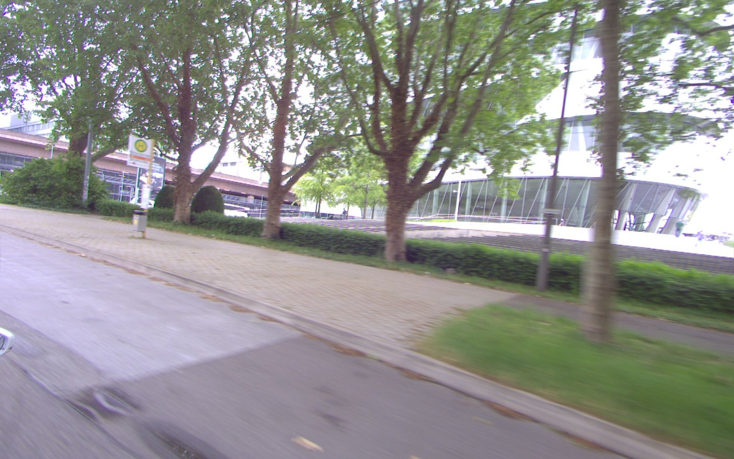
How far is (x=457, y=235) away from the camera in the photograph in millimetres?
27426

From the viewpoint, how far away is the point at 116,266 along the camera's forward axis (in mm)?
8742

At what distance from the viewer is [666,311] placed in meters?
10.8

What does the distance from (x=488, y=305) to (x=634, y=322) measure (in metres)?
4.02

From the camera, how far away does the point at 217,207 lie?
23894mm

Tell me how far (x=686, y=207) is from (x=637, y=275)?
65.6 metres

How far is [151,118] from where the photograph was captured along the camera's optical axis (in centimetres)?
2663

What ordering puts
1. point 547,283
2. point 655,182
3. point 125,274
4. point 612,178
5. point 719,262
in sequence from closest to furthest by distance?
point 612,178, point 125,274, point 547,283, point 719,262, point 655,182

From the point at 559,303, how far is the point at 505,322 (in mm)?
5501

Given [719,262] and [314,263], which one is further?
[719,262]

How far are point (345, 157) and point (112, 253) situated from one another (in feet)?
56.1

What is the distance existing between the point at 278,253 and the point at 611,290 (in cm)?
1200

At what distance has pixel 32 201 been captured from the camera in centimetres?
2714

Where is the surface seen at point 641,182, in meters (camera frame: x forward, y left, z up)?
(56.36, -40.75, 8.28)

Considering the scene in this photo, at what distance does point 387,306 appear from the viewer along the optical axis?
6.78 meters

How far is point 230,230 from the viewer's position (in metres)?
20.6

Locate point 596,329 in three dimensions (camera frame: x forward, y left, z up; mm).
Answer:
(5512, -3333, -1254)

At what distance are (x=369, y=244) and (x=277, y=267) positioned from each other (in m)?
6.76

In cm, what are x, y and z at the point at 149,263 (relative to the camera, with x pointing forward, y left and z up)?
(853, 496, -51)

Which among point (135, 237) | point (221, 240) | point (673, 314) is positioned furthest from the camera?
point (221, 240)

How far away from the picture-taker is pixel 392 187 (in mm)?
14962

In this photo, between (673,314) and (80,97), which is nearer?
(673,314)

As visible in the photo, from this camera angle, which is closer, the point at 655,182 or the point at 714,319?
the point at 714,319
